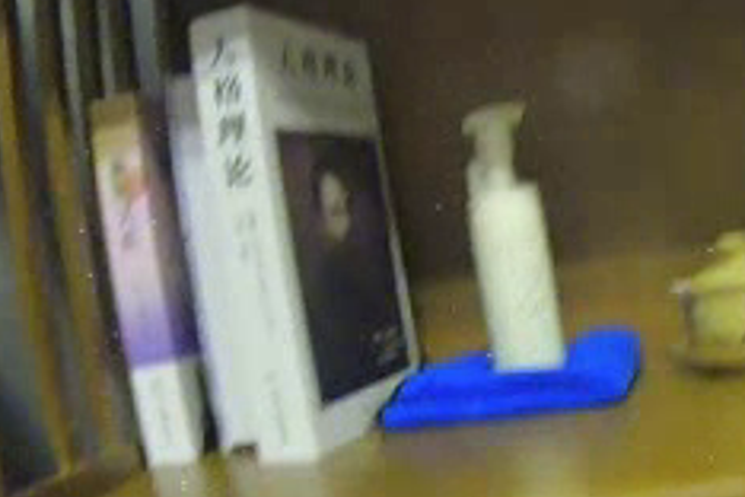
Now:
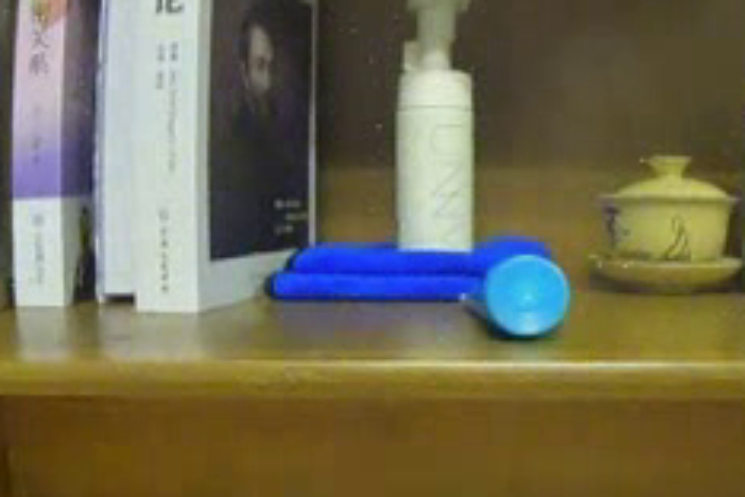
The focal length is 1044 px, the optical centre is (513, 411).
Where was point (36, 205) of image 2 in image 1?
[152, 372]
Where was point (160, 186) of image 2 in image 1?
[263, 350]
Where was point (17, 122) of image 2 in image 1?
[120, 298]
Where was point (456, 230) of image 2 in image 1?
[546, 340]
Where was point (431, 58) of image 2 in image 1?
[495, 177]
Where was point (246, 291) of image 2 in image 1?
[360, 427]
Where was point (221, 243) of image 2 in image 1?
[329, 389]
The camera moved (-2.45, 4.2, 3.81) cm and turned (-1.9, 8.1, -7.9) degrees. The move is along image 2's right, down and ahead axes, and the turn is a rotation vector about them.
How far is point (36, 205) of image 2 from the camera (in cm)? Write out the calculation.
In image 1: (152, 372)
Lens distortion: too large to triangulate
Depth by eye ≈ 48.9 cm
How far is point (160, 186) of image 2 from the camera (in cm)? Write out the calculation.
In image 1: (263, 350)
Lens distortion: too large to triangulate
Depth by eye ≈ 45.8 cm
